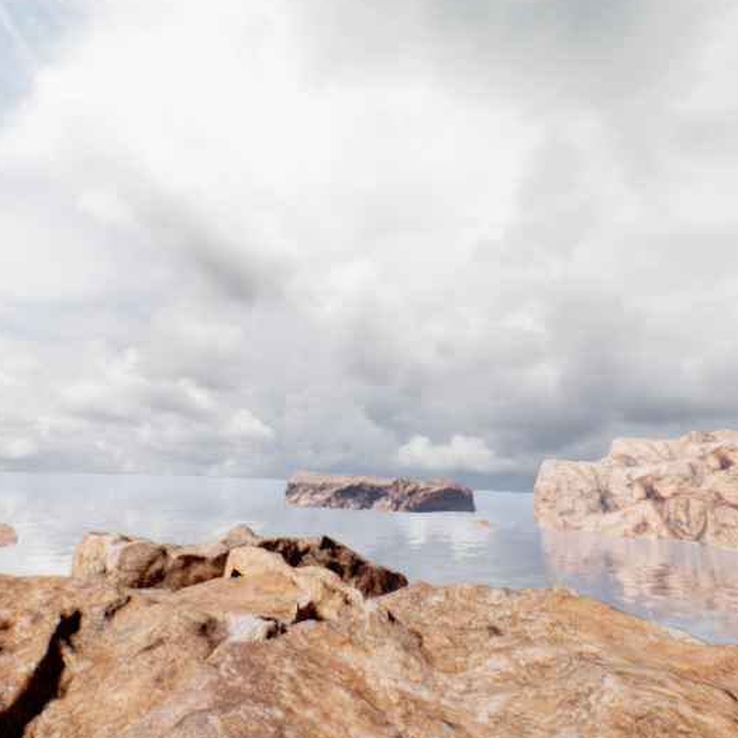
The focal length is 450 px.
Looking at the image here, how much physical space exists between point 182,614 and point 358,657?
12.3m

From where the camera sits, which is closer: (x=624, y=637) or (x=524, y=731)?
(x=524, y=731)

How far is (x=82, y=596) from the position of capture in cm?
3665

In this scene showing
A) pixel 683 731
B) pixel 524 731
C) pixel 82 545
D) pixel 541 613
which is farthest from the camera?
pixel 82 545

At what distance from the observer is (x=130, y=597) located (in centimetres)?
3782

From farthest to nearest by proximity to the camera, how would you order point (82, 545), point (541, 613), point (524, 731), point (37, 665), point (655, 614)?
point (655, 614) → point (82, 545) → point (541, 613) → point (37, 665) → point (524, 731)

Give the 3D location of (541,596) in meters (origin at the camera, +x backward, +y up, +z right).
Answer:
(-42.05, -20.40, 15.20)

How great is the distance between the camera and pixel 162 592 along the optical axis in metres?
48.3

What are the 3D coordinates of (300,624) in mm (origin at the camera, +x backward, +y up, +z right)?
(-32758, -18154, -4956)

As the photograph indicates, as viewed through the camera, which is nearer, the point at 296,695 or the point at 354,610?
the point at 296,695

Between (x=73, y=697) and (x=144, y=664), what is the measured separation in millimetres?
3782

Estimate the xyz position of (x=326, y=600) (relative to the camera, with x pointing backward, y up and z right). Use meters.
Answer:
(-54.62, -27.48, -5.28)

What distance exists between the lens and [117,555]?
57.2 meters

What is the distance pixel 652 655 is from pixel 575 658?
7320 millimetres

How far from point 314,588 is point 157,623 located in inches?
1026

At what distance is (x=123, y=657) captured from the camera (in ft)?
98.8

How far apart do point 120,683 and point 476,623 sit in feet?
89.8

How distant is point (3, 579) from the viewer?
173ft

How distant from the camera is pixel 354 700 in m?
23.8

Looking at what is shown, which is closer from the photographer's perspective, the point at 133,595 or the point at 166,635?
the point at 166,635

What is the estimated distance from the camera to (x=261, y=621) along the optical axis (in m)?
30.4

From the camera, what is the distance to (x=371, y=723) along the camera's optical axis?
21983mm

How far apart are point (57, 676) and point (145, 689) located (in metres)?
6.81
